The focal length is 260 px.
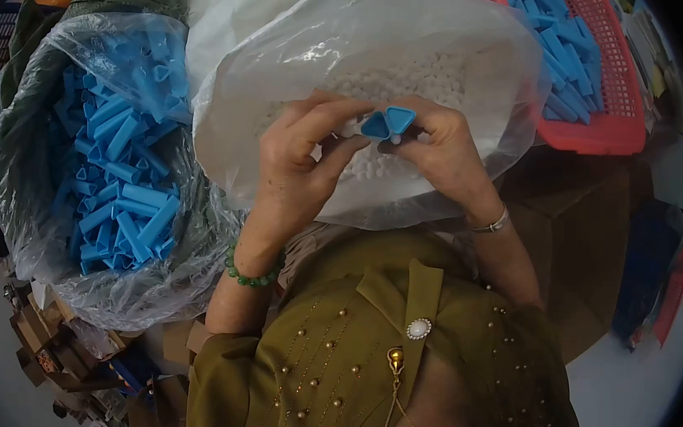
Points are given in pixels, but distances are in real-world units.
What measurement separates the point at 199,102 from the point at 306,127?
9.3cm

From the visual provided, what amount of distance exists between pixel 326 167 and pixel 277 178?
0.039 metres

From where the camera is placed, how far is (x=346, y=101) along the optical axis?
6.82 inches

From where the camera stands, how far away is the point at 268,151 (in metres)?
0.164

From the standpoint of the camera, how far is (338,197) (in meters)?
0.311

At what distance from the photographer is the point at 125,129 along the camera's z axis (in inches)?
9.96

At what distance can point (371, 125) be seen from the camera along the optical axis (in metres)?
0.236

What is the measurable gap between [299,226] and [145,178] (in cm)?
35.6

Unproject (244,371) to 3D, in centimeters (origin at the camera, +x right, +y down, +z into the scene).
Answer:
(-8.3, 13.8, 18.1)

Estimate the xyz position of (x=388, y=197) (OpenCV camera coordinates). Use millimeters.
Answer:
(55, -19, 300)

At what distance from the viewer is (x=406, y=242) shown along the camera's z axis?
12.63 inches

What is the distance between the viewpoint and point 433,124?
19.7 centimetres

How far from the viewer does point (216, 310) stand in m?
0.253

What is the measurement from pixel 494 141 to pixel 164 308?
56.8 cm

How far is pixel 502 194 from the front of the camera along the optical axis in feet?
1.731

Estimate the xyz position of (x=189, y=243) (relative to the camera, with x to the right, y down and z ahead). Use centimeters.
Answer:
(-24.3, 4.6, 35.7)
